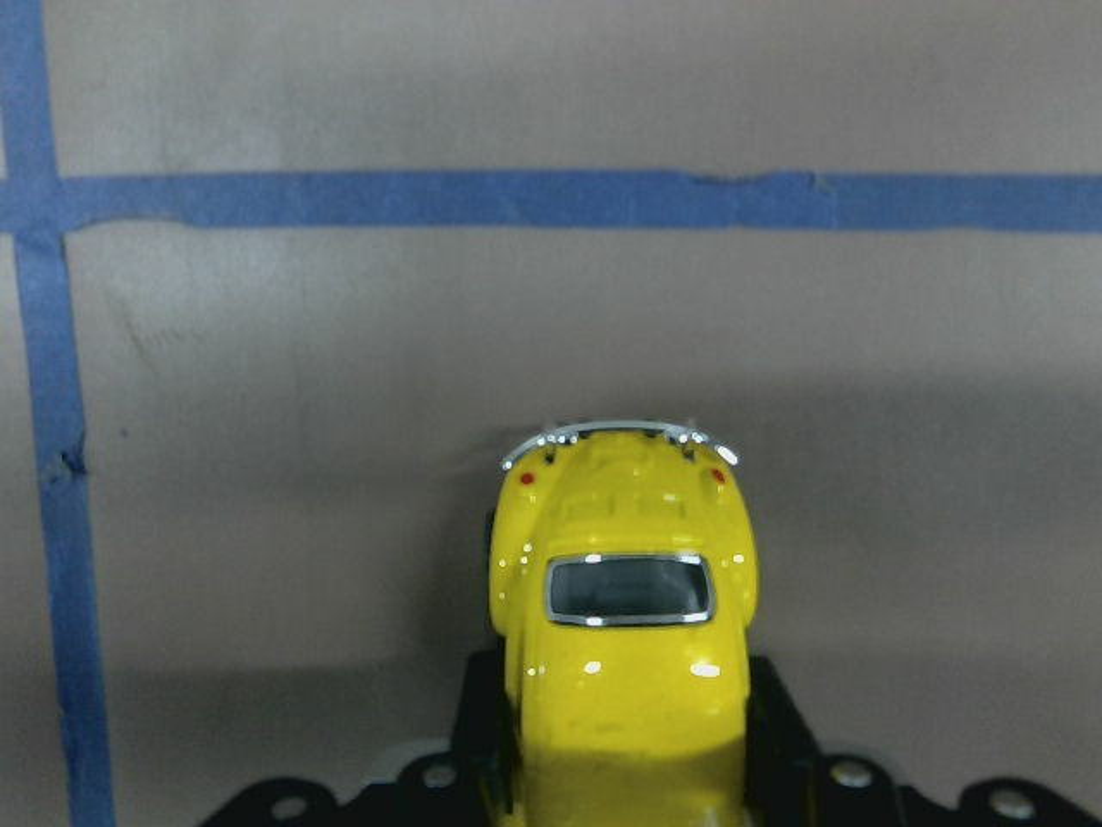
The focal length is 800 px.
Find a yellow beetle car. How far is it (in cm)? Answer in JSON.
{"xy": [625, 559], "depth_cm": 12.8}
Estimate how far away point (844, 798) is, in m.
0.107
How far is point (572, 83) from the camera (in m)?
0.145
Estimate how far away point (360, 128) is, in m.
0.151
